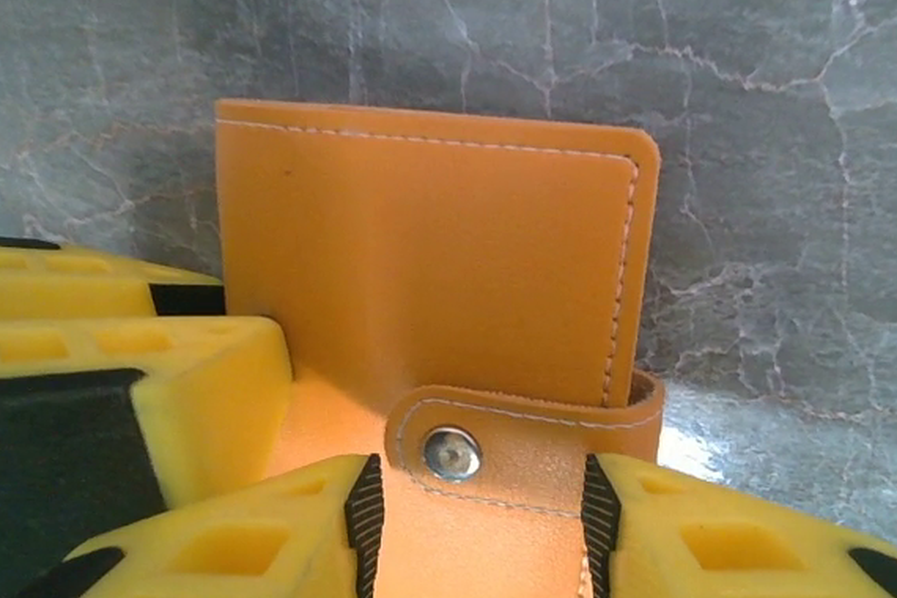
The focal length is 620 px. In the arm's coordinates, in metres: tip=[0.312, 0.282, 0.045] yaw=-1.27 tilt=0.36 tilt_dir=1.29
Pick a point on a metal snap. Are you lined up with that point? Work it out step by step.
Metal snap: at (450, 450)
Spot straight below the gripper: (491, 463)
Gap right in the image ≈ -0.006 m
Gap up in the image ≈ 0.001 m
Image right, in the arm's axes = (cos(yaw), sin(yaw)) = (cos(-1.27), sin(-1.27)) = (0.296, -0.955)
Image up, in the arm's axes = (-sin(yaw), cos(yaw)) = (0.955, 0.296)
Move = gap right × image right + gap up × image up = -0.006 × (0.296, -0.955) + 0.001 × (0.955, 0.296) = (-0.001, 0.006) m
Target = tip + move = (0.312, 0.282) + (-0.001, 0.006) = (0.311, 0.288) m
Length of the move = √((-0.001)² + 0.006²) = 0.006 m
Lined up (within 0.02 m)? 0.006 < 0.02, so yes
